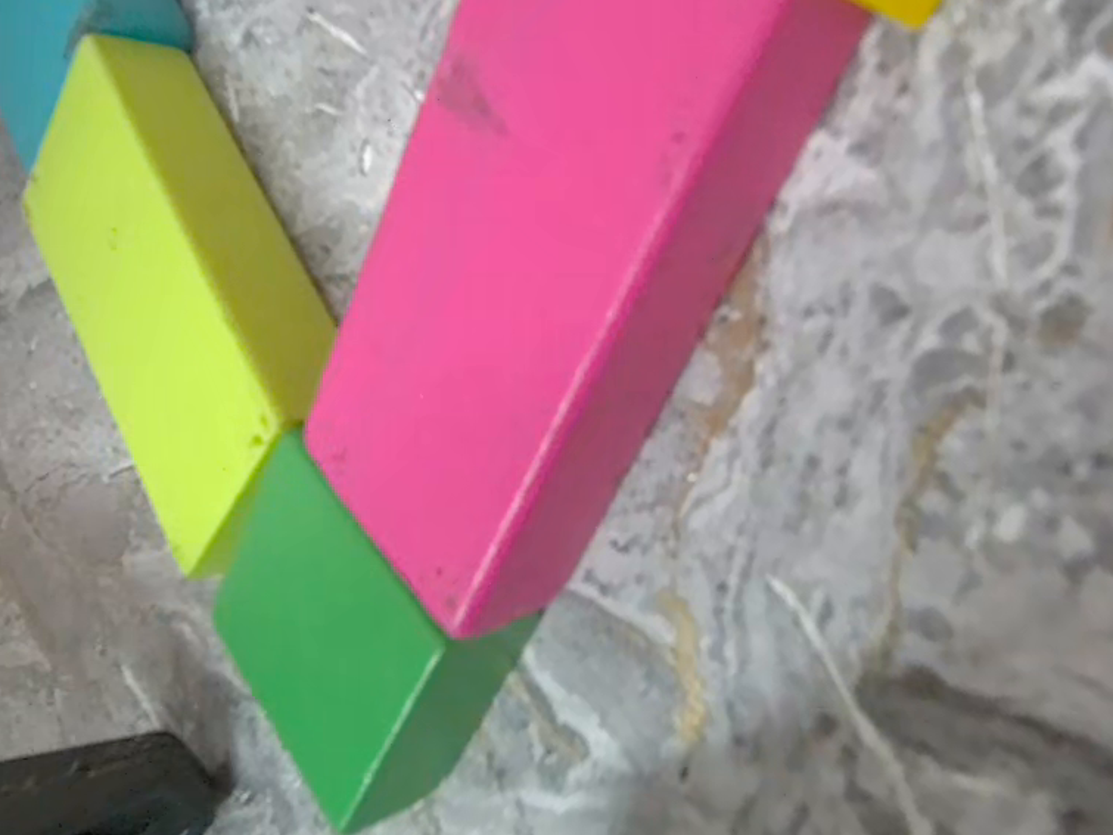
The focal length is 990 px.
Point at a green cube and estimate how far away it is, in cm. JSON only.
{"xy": [373, 692], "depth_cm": 10.0}
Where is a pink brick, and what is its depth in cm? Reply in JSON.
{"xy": [639, 73], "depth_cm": 7.4}
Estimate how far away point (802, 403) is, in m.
0.084
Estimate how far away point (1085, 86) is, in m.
0.069
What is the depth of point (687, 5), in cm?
7.2
